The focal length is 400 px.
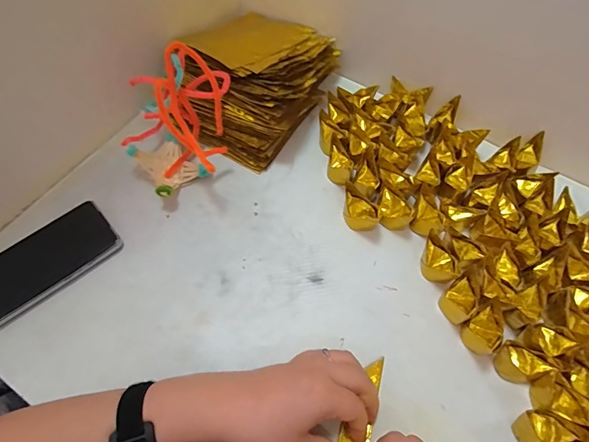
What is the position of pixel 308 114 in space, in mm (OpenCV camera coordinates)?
(20, -149, 573)

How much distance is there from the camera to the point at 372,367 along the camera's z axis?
1.307ft

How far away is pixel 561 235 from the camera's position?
45.3cm

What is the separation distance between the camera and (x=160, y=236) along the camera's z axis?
0.468 metres

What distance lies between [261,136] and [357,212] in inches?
6.21

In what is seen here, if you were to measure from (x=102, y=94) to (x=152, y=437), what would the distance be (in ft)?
1.281

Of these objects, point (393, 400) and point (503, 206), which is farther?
point (503, 206)

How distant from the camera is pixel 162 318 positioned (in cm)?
41.9

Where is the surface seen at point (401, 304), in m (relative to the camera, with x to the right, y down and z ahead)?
(0.117, 0.093, 0.436)

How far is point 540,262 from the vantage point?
434 mm

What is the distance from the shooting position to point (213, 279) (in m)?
0.446

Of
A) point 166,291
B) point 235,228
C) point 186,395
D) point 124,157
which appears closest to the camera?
point 186,395

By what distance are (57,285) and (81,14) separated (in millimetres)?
274

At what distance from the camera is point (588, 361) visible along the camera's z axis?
0.385 m

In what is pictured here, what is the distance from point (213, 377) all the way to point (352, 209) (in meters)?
0.241

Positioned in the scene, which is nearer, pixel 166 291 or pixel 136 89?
pixel 166 291

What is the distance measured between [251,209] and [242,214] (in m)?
0.014

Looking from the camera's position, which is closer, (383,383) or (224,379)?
(224,379)

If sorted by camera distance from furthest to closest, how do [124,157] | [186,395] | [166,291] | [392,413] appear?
[124,157]
[166,291]
[392,413]
[186,395]

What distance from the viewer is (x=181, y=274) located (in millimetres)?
447

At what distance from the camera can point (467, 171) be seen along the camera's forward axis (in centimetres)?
49.0

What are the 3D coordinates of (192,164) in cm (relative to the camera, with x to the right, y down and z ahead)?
(-13.5, -7.3, 52.6)

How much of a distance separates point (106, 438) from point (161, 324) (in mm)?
130
